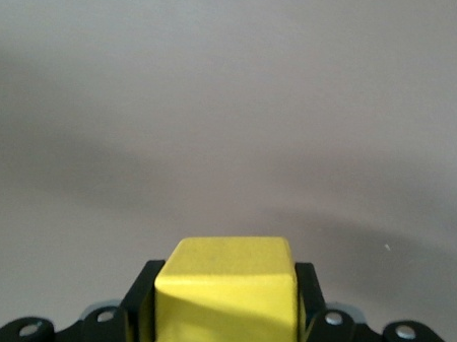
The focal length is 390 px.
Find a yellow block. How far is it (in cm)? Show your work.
Pixel: (225, 301)
Edge pixels: (155, 310), (297, 310)
Size in pixels = 297 − 155 = 142 px
Real size ≈ 4.7 cm
Distance from the camera = focal length × real size ÷ size in pixels = 390 × 4.7 ÷ 142 = 12.9 cm
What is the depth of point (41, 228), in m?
0.377
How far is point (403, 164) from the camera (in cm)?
32.4
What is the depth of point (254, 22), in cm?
32.0
